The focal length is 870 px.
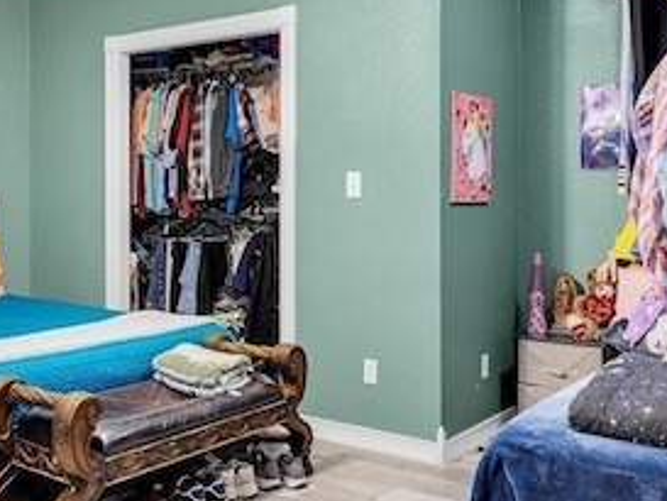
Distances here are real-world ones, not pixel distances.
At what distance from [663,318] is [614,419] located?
1317mm

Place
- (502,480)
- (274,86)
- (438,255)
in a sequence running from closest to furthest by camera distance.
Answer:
1. (502,480)
2. (438,255)
3. (274,86)

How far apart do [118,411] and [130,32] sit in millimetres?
2473

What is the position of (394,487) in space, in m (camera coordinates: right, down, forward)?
(0.23, 0.92, 3.52)

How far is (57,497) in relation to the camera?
298cm

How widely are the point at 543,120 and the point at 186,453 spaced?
2431 millimetres

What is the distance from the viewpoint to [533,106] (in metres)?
4.39

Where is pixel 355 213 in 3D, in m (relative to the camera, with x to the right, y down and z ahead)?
(0.09, -0.17, 3.99)

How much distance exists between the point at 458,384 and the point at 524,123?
138 cm

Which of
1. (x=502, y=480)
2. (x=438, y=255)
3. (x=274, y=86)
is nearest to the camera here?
(x=502, y=480)

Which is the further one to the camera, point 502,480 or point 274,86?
point 274,86

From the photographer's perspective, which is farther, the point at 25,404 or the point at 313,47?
the point at 313,47

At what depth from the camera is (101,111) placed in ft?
15.8

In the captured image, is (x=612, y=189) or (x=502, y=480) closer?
(x=502, y=480)

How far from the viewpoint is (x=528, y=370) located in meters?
4.19

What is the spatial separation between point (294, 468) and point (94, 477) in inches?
40.5

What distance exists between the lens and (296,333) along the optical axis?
4.21 meters

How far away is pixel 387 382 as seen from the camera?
3943 millimetres

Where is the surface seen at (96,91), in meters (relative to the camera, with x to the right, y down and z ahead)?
(-1.36, -0.91, 4.84)

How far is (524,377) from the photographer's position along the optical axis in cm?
421

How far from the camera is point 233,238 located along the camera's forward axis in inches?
200

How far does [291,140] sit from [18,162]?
2.00 meters

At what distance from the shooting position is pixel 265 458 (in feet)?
11.6
